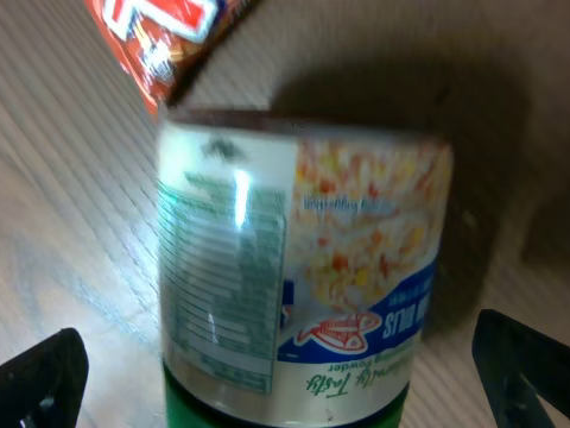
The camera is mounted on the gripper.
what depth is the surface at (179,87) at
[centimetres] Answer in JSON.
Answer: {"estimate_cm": 13.5}
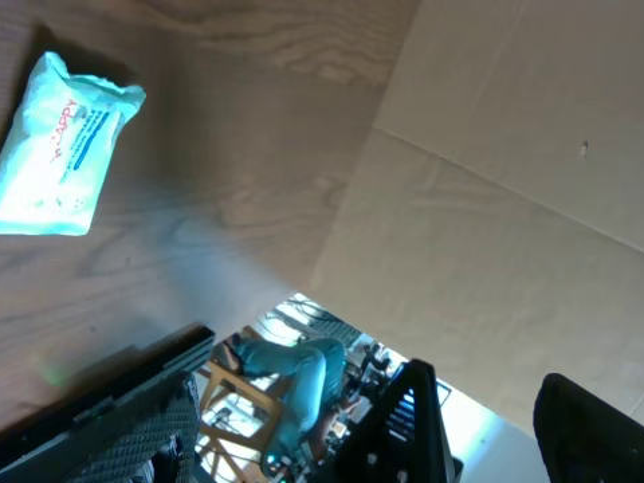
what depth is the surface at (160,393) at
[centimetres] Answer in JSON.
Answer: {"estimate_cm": 8.6}
